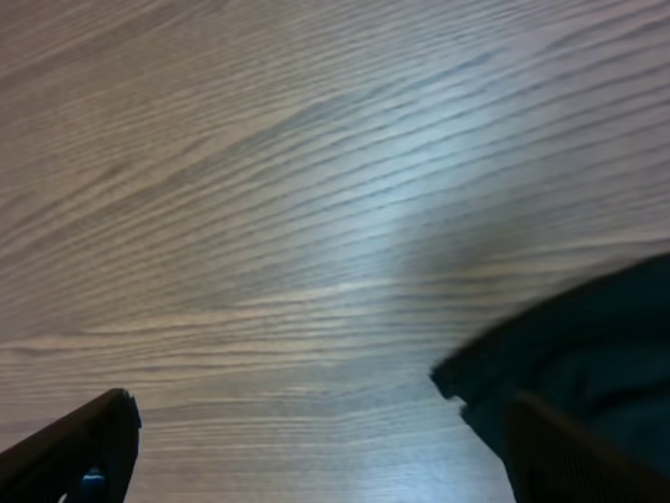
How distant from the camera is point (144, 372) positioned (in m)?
0.353

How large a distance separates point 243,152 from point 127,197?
10.1 cm

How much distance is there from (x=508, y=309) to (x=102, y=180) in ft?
0.999

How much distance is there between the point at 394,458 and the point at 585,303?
6.30 inches

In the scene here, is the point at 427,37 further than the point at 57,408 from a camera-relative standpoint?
No

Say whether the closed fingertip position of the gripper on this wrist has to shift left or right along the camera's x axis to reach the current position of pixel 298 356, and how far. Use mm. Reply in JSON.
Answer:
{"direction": "left", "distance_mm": 23}

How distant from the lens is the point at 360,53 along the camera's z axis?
11.18 inches

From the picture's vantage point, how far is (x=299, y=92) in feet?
0.971

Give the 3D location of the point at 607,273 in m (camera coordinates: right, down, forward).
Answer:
(0.158, 0.013, 0.267)

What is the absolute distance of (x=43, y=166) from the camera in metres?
0.351

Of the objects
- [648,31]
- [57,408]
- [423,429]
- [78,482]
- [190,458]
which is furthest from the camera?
[57,408]

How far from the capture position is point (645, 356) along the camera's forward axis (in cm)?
25.4

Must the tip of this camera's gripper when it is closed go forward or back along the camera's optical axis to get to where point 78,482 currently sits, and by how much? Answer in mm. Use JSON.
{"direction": "back", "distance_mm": 22}

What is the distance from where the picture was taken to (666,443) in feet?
0.876

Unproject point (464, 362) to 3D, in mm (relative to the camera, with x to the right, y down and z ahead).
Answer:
(81, 70, 288)

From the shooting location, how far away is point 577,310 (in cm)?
26.7

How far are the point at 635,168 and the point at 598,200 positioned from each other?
25 millimetres

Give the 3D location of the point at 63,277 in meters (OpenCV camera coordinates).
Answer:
(-0.222, 0.021, 0.360)

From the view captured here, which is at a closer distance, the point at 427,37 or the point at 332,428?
the point at 427,37

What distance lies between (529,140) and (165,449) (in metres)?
0.347

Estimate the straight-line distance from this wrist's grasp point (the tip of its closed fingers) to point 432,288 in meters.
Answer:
0.208

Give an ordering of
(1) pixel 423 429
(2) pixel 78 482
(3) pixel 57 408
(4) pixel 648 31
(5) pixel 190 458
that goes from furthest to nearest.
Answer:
(3) pixel 57 408
(5) pixel 190 458
(1) pixel 423 429
(4) pixel 648 31
(2) pixel 78 482

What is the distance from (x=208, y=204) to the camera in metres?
0.321

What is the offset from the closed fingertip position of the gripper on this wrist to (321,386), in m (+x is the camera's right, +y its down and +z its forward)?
(-0.006, 0.060, 0.223)

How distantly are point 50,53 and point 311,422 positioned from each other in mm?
341

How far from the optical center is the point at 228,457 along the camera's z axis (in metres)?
0.344

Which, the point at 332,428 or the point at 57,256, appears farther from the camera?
the point at 57,256
